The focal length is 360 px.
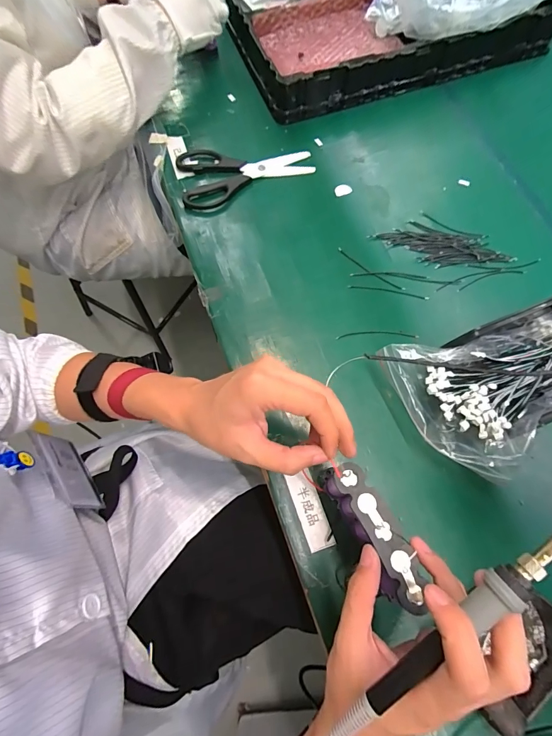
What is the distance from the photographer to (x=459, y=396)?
0.333m

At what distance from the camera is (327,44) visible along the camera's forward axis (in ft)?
1.966

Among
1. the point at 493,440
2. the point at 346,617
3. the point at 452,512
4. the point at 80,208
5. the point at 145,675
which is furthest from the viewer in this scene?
the point at 80,208

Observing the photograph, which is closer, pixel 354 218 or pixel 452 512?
pixel 452 512

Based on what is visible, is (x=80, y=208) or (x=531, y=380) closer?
(x=531, y=380)

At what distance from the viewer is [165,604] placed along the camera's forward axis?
413 mm

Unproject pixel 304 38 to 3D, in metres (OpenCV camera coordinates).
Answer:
(0.047, -0.548, 0.596)

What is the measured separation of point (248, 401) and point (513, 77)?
0.740 m

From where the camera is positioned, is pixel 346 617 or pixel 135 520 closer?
pixel 346 617

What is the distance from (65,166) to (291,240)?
1.045 feet

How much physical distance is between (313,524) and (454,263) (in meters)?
0.363

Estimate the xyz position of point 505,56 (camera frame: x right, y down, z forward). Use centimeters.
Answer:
(37.9, -51.5, 59.3)

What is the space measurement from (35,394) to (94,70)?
1.439 ft

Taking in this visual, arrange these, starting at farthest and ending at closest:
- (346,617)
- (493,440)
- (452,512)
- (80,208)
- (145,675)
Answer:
(80,208) → (145,675) → (452,512) → (493,440) → (346,617)

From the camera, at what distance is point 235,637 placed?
0.429 metres

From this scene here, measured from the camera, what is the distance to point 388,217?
48.6 cm

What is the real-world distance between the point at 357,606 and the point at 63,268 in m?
0.808

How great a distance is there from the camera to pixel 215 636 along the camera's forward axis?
42.3 centimetres

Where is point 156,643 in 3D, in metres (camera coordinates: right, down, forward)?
(-0.139, 0.320, 0.417)

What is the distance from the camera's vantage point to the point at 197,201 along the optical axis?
493 millimetres

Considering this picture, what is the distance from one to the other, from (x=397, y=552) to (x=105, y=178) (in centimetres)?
76.9

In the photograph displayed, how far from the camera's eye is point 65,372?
361mm

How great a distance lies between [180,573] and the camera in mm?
412
